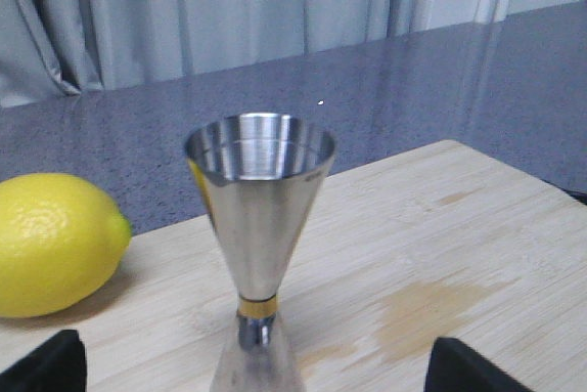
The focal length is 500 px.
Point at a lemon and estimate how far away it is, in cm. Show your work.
Position in the image: (36, 241)
Edges: (6, 180), (58, 310)
Apparent span = √((58 - 6)² + (310 - 180)²) = 140 px
Real span ≈ 6.4 cm
Distance = focal length × real span / apparent span = 500 × 6.4 / 140 = 22.9 cm
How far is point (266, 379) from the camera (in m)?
0.196
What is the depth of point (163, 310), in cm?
25.7
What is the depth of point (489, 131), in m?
0.493
